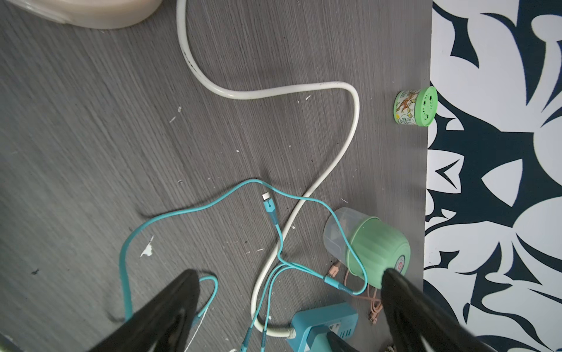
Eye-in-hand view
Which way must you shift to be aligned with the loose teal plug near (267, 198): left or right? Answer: left
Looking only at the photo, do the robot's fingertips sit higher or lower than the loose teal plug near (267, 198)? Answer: lower
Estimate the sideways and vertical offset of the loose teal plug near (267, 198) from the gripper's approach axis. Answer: 0.8 in left, 1.4 in down
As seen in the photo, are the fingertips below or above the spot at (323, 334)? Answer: above
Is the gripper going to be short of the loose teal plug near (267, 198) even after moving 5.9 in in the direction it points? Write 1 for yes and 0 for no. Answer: 0
